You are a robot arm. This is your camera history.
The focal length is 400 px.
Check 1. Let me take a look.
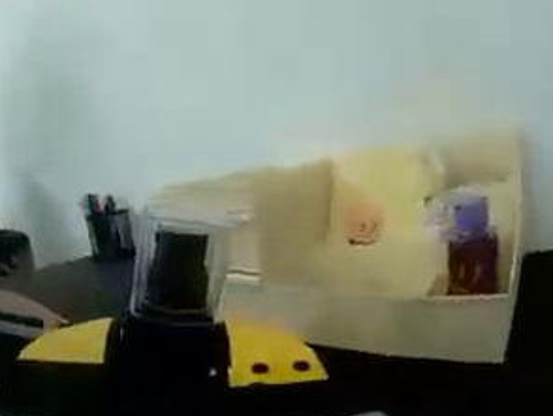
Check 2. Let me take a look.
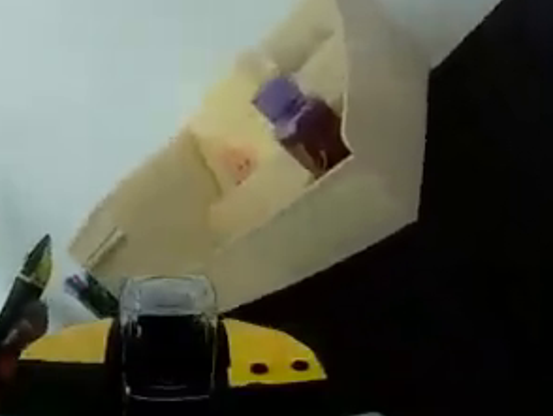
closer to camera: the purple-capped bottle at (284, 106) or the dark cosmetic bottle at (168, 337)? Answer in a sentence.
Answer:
The dark cosmetic bottle is in front.
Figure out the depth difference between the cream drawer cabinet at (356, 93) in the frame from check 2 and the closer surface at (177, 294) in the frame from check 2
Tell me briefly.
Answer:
Close to 0.122 metres.
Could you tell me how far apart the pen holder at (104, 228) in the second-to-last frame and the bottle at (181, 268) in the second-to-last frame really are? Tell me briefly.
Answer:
Roughly 0.703 metres in a straight line.
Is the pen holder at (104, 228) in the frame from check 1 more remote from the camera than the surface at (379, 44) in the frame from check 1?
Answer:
Yes
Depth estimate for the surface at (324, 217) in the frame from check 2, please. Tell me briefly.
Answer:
Around 0.234 metres.
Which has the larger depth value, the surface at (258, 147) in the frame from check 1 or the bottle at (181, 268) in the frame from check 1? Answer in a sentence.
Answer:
That's the surface at (258, 147) in the frame from check 1.
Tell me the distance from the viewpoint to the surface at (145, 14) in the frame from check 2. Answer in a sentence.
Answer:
It's roughly 0.422 metres from the lens.
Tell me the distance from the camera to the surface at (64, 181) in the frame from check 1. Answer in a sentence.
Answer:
Its depth is about 0.964 metres.
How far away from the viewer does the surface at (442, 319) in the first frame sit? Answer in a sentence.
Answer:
It's about 0.259 metres away.
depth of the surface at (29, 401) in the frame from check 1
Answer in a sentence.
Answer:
I'd estimate 0.062 metres.
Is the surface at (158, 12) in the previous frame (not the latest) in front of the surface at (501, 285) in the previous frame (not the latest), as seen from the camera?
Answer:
No
